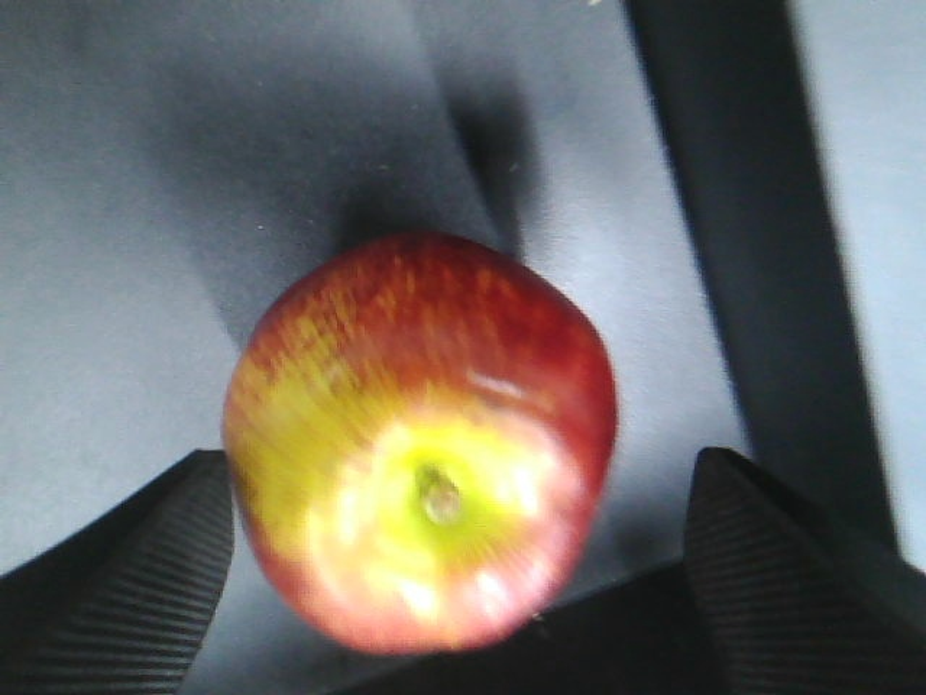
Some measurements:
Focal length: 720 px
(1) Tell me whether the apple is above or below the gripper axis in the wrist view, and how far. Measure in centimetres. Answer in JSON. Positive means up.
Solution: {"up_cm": 2}
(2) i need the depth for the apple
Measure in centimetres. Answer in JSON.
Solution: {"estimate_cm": 11}
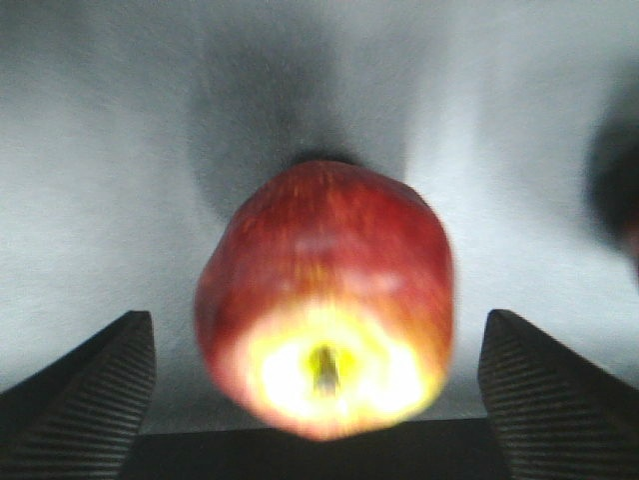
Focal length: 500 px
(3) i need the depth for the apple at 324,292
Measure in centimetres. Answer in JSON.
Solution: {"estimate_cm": 11}
